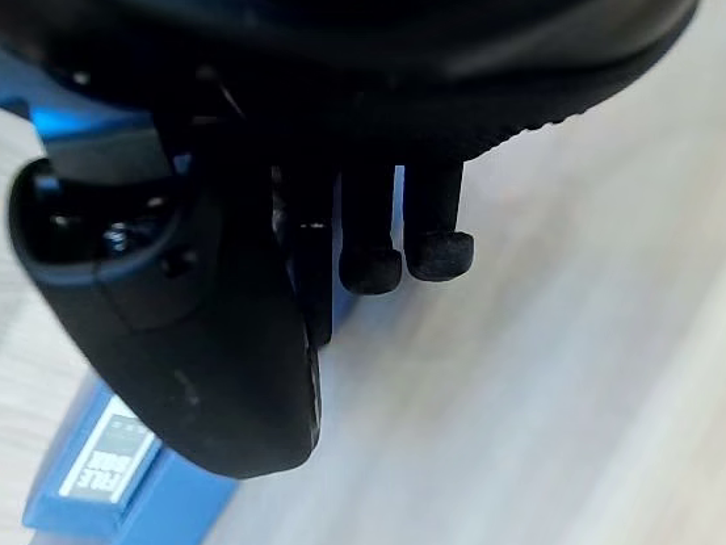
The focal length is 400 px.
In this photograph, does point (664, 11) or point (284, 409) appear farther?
point (284, 409)

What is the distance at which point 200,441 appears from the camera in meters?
0.076

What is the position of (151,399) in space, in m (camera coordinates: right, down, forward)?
(-0.036, 0.022, 0.066)

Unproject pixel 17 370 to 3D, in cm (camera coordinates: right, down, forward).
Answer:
(-32.0, 9.1, 35.5)

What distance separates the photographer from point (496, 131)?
0.226 ft

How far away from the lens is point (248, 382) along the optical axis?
0.071 meters

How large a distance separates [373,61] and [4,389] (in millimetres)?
471

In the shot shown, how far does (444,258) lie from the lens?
0.114 m

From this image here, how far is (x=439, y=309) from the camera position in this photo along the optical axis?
138 mm

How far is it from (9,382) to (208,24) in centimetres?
45.8

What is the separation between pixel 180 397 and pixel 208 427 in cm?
1.0

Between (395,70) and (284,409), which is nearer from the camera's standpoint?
(395,70)

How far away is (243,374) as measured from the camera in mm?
69

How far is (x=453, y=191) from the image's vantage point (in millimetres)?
113

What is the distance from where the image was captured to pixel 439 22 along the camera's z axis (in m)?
0.044

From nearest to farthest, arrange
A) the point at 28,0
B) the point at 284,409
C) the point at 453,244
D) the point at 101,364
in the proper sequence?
the point at 28,0
the point at 101,364
the point at 284,409
the point at 453,244

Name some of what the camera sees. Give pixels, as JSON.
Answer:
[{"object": "blue folder", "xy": [121, 493]}]
